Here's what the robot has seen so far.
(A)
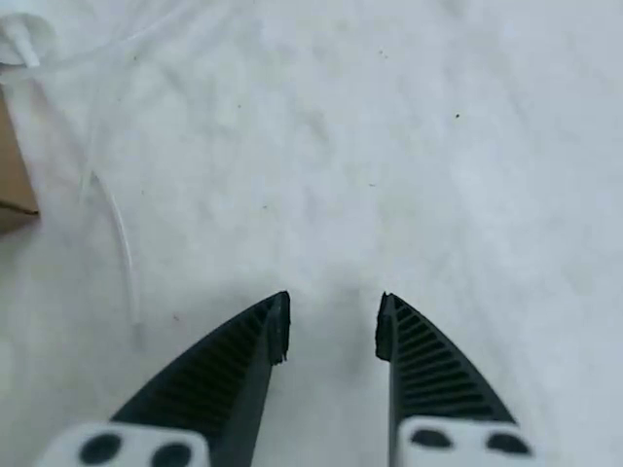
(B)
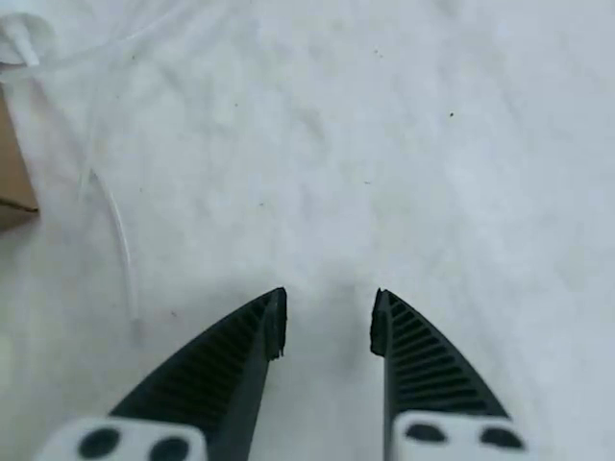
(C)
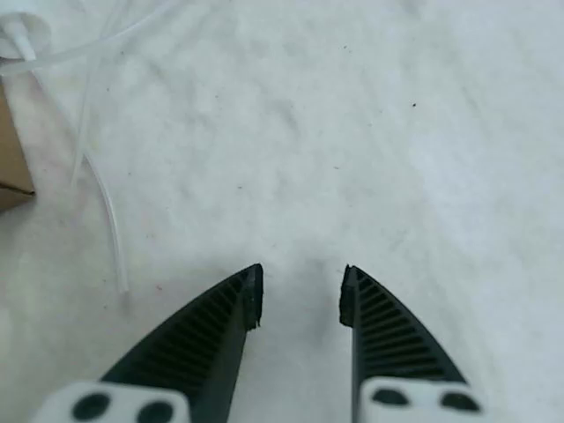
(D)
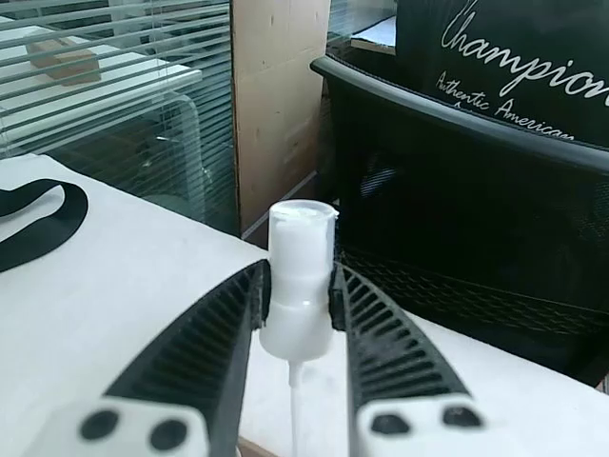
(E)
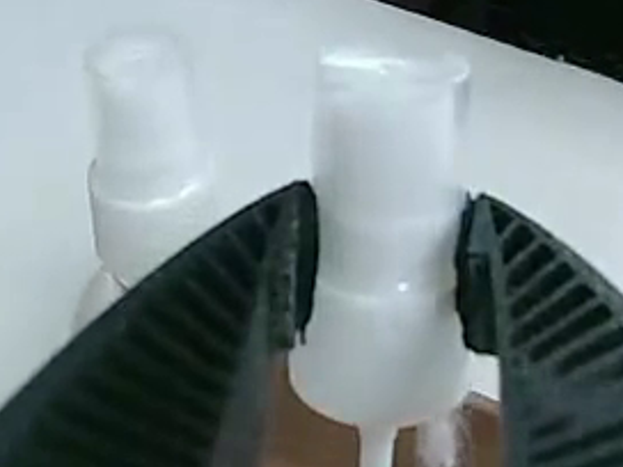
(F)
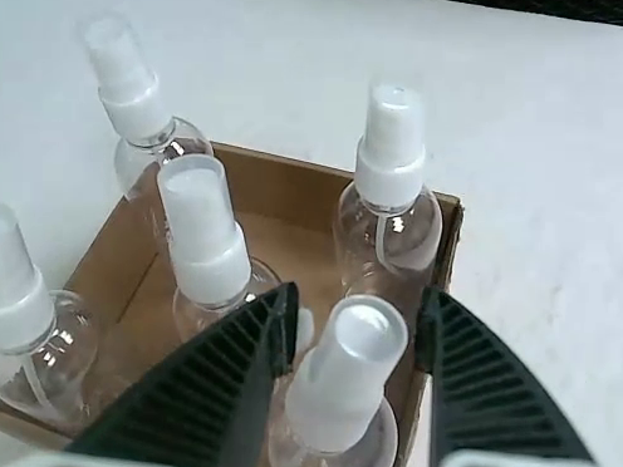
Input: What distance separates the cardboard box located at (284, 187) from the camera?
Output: about 303 millimeters
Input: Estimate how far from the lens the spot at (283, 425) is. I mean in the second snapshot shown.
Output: about 180 millimeters
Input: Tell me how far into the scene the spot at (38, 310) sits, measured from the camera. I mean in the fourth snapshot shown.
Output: about 421 millimeters
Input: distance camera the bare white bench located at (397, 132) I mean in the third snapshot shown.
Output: about 200 millimeters
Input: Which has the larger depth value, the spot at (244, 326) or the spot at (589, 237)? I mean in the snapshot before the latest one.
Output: the spot at (589, 237)
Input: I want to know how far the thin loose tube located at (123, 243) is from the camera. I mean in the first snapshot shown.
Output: about 184 millimeters
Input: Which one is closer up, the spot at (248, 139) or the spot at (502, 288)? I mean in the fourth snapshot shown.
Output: the spot at (502, 288)
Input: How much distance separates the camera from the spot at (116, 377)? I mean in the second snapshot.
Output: about 176 millimeters
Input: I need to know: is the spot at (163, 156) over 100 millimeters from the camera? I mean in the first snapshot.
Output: yep
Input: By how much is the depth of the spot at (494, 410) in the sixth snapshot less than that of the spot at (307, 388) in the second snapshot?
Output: 90 millimeters
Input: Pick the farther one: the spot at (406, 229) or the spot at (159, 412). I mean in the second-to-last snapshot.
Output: the spot at (406, 229)
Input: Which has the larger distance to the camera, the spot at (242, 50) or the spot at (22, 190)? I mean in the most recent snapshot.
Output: the spot at (242, 50)
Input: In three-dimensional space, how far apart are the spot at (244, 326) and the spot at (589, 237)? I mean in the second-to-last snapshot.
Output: about 286 millimeters
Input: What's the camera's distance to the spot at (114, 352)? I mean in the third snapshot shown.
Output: about 177 millimeters
